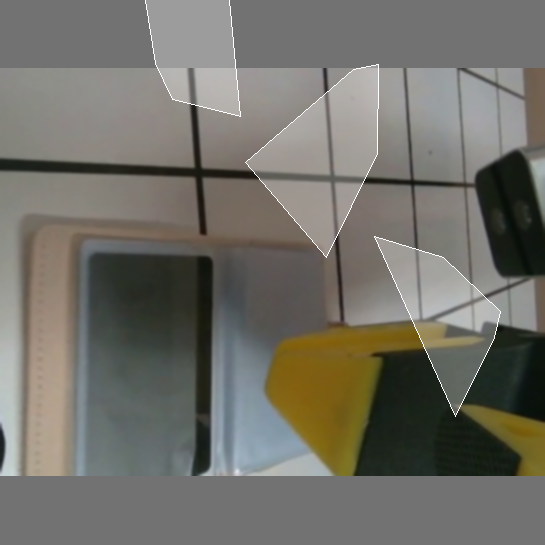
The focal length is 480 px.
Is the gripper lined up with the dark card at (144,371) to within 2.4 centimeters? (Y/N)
N
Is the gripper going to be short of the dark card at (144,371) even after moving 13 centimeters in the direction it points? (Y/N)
N
